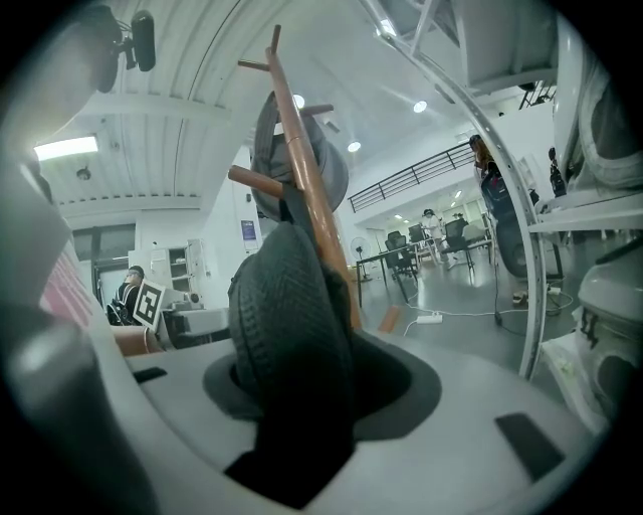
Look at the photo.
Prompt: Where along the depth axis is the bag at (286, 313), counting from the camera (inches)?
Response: 3.0 in

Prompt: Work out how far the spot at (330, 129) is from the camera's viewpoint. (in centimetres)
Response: 379.9 cm

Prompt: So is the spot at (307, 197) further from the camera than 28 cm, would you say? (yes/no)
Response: No

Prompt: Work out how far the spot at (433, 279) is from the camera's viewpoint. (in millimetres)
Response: 2398 mm

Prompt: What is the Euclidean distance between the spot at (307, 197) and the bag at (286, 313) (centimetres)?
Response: 13.1 cm

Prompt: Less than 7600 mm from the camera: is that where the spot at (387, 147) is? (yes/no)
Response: Yes

